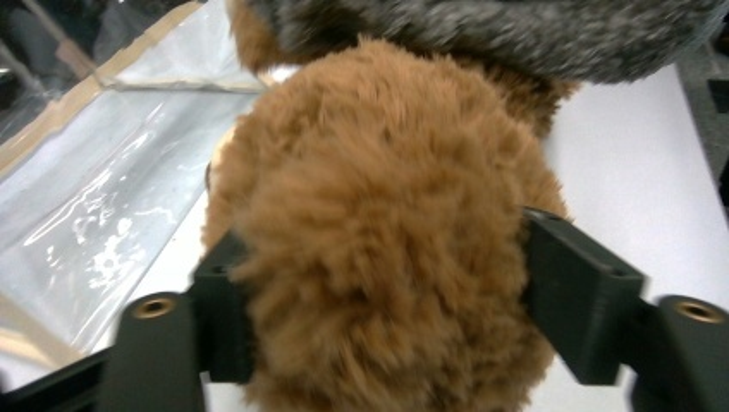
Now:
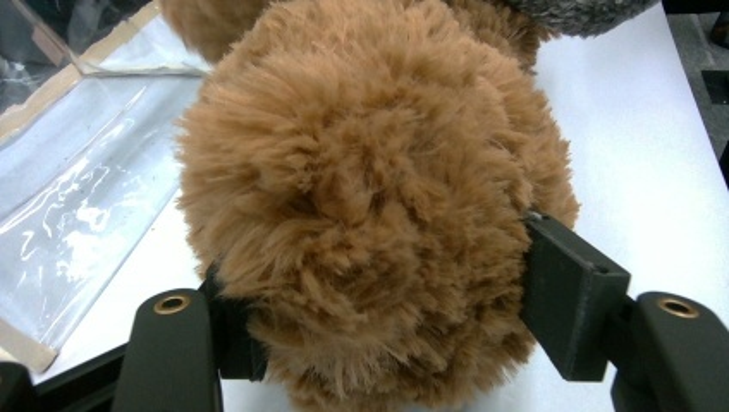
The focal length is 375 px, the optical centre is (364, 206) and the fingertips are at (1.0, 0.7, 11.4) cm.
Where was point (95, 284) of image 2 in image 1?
[121, 290]
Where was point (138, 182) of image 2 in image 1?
[159, 193]
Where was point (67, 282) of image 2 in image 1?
[95, 288]
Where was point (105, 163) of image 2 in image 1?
[128, 175]
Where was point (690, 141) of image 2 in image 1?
[689, 166]
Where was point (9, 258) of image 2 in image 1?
[38, 264]
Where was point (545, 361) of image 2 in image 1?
[557, 366]
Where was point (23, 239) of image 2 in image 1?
[51, 246]
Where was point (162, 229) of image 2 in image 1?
[182, 239]
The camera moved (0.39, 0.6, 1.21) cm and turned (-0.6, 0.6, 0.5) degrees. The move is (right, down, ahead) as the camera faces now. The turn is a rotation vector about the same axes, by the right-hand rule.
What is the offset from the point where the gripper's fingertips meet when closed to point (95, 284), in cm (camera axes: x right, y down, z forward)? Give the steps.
In image 1: (121, 290)
Lens distortion: small
With the camera's turn undone = (121, 290) rotated by (0.6, -0.6, -0.5) degrees = (117, 289)
Shift in x = 117 - 95 = 22 px
Pixels from centre = 117 - 364 = -247 px
Depth = (focal length * move right - pixels from centre * move ahead) / shift = (375 * 0.39 - (-247) * 1.21) / 22 = (146.25 - (-298.87)) / 22 = 445.12 / 22 = 20.2 cm
Right of the camera ~ -14.7 cm
Down from the camera ~ 4.3 cm
Offset = (right, down, depth) - fingertips = (-14.7, 4.3, 20.2) - (1.0, 0.7, 11.4) = (-15.7, 3.6, 8.8) cm
If I closed now, would that point be between the fingertips? no
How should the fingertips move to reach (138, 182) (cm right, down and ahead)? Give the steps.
In image 1: (159, 193)
Lens distortion: small
With the camera's turn undone = (159, 193) rotated by (0.6, -0.6, -0.5) degrees = (154, 191)
Shift in x = 154 - 138 = 16 px
Pixels from centre = 154 - 364 = -210 px
Depth = (focal length * move right - pixels from centre * move ahead) / shift = (375 * 0.39 - (-210) * 1.21) / 16 = (146.25 - (-254.1)) / 16 = 400.35 / 16 = 25.0 cm
Right of the camera = (x - centre x) * depth / focal length = (138 - 364) * 25.0 / 375 = -15.1 cm
Down from the camera = (y - centre y) * depth / focal length = (182 - 206) * 25.0 / 375 = -1.6 cm
Offset = (right, down, depth) - fingertips = (-15.1, -1.6, 25.0) - (1.0, 0.7, 11.4) = (-16.1, -2.3, 13.6) cm
If I closed now, would that point be between the fingertips? no
